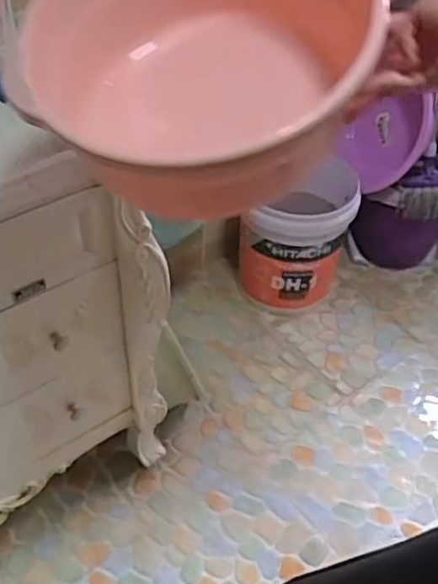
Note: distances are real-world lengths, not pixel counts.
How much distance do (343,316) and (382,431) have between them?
0.381 m

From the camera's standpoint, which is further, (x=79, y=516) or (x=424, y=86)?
(x=79, y=516)

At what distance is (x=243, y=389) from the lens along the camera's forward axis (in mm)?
1631

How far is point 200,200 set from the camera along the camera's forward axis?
592 mm

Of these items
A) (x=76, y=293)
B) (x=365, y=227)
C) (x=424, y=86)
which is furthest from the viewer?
(x=365, y=227)

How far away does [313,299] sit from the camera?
6.046 feet

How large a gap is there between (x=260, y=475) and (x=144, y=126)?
0.941 meters

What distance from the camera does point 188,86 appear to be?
0.745 meters

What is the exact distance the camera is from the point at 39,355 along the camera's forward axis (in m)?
1.013

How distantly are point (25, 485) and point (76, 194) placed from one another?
622 mm

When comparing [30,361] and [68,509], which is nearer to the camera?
[30,361]

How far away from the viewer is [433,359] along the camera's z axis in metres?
1.765

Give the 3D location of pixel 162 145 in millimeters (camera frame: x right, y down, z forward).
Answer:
(-70, -178, 790)

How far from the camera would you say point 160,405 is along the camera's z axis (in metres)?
1.301

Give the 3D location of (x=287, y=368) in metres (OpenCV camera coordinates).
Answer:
(0.181, 0.206, 1.706)

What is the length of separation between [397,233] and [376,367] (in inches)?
18.07

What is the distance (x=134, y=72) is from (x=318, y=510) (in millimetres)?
1040

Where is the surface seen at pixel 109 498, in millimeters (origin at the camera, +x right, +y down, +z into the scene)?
(-246, 461, 1401)

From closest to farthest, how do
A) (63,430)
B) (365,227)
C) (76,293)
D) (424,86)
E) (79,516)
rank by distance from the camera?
(424,86), (76,293), (63,430), (79,516), (365,227)

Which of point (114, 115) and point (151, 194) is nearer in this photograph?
point (151, 194)

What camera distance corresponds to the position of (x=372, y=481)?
147.3cm

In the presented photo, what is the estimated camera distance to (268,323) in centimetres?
181.7

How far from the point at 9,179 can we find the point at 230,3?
352 mm
